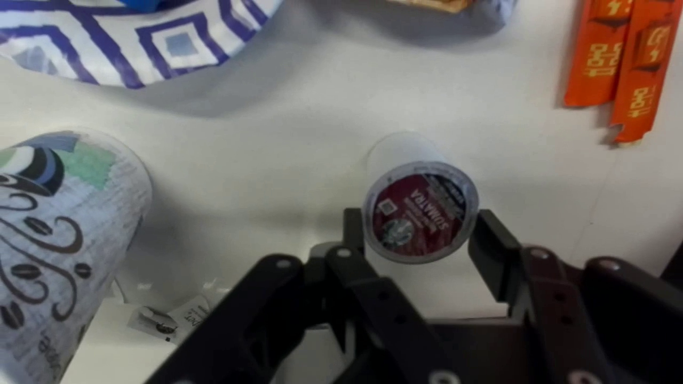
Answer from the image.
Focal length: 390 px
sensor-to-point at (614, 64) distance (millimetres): 167
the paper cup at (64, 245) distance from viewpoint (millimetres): 133
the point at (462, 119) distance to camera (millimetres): 187
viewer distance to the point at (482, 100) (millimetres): 182
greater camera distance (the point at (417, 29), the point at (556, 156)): point at (556, 156)
